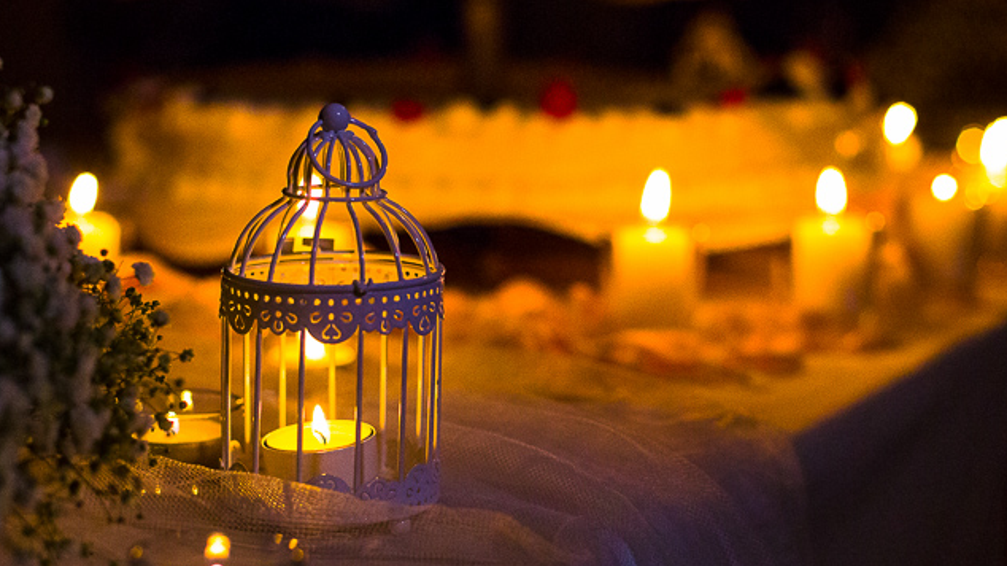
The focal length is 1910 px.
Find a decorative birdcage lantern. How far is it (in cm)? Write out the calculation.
Position in the image: (335, 329)
Edges: (329, 104), (342, 488)
Size in pixels = √((342 − 329)² + (488 − 104)²) = 384 px
Physical size ≈ 14.0 cm
Distance from the camera = focal length × physical size ÷ size in pixels = 1910 × 14.0 ÷ 384 = 69.6 cm
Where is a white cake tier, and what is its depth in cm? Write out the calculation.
Position in the image: (482, 166)
Edges: (119, 172), (831, 159)
Size in pixels = √((831 − 119)² + (172 − 159)²) = 712 px
Physical size ≈ 38.1 cm
Distance from the camera = focal length × physical size ÷ size in pixels = 1910 × 38.1 ÷ 712 = 102.2 cm
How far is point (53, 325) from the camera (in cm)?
59.7
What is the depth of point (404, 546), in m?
0.66
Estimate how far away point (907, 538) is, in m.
0.88
